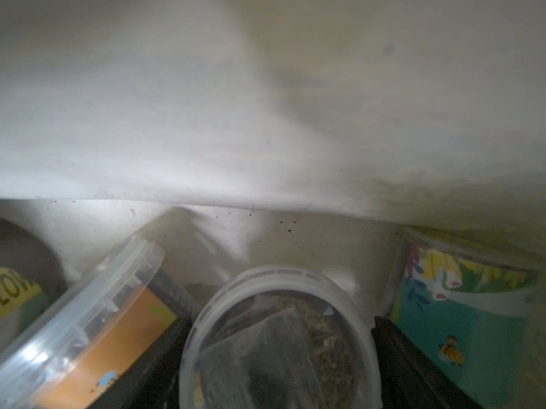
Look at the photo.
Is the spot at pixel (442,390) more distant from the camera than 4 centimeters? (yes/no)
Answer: yes
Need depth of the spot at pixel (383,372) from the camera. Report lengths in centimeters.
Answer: Looks like 8.1 centimeters.
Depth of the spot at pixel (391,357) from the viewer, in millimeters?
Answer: It's about 75 millimeters away.
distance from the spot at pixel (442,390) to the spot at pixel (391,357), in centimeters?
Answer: Around 1.6 centimeters.
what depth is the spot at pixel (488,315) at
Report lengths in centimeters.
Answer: I'd estimate 9.0 centimeters.
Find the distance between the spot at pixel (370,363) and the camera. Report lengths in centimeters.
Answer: It's about 8.4 centimeters away.
